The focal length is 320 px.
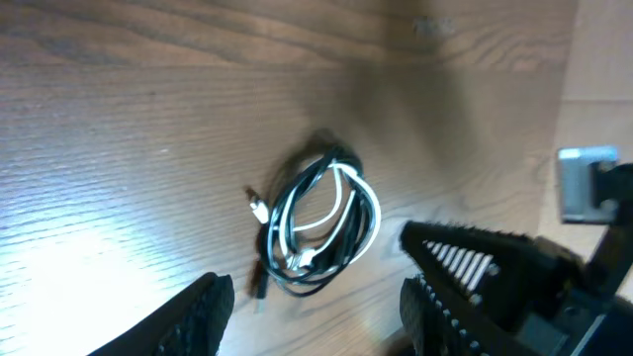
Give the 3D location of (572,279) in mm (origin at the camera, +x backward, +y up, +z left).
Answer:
(-156, -50, -125)

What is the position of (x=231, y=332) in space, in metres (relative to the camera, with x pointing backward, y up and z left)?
(-0.271, -0.131, 0.074)

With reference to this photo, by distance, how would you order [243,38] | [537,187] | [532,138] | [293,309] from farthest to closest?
[537,187]
[532,138]
[293,309]
[243,38]

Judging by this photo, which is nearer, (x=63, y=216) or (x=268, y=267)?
(x=63, y=216)

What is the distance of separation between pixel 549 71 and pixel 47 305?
2.630 feet

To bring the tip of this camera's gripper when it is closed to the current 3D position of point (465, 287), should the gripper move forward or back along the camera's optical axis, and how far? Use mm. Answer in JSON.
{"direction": "forward", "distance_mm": 91}

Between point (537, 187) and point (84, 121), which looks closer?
point (84, 121)

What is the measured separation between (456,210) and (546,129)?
14.48 inches

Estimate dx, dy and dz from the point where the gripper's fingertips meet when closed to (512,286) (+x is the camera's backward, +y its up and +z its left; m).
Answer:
(-0.071, -0.023, -0.102)

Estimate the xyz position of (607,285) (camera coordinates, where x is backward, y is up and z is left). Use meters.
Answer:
(-0.149, -0.050, -0.135)

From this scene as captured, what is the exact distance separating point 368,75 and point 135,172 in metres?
0.22

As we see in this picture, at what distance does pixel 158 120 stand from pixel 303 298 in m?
0.21

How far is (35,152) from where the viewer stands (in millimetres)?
167

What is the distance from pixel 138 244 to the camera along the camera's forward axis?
210 millimetres

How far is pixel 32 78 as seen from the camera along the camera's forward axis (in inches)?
6.33

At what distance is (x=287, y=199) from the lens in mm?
267

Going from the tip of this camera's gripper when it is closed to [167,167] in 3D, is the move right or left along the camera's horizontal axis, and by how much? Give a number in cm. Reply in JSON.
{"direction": "left", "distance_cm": 9.9}

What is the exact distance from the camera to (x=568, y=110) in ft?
2.27

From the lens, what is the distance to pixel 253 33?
0.23 metres

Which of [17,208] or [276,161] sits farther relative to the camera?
[276,161]

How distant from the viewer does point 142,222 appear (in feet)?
0.68

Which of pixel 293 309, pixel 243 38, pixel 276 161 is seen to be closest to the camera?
pixel 243 38

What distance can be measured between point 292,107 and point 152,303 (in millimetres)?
178

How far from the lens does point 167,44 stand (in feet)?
0.64

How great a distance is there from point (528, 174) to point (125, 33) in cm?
73.6

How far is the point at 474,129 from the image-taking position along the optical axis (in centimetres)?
47.2

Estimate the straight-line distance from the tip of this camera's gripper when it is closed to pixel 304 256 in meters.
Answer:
0.21
